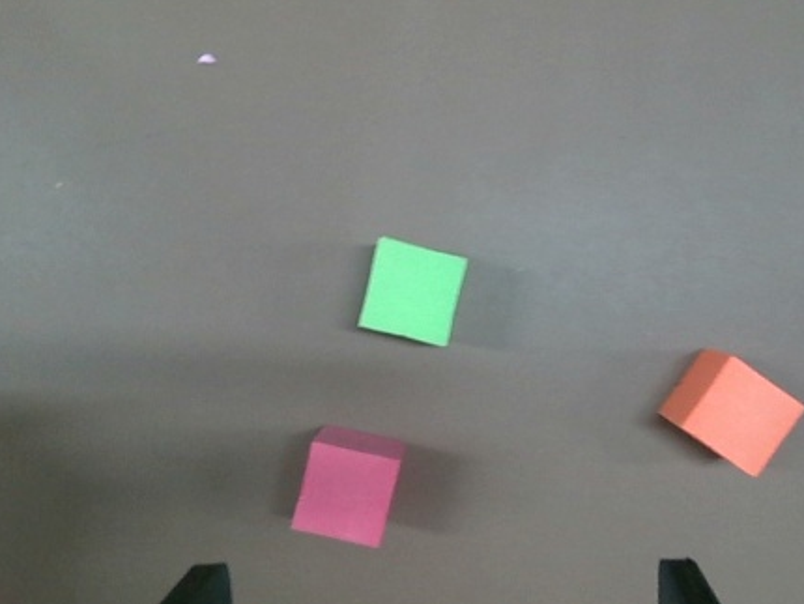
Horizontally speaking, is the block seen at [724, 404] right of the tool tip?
yes
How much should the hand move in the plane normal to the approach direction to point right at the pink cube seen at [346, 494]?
left 8.2 cm; down 9.8 cm
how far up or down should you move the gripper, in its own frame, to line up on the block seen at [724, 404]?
down 4.2 cm
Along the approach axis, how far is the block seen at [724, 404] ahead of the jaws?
about 30.9 cm
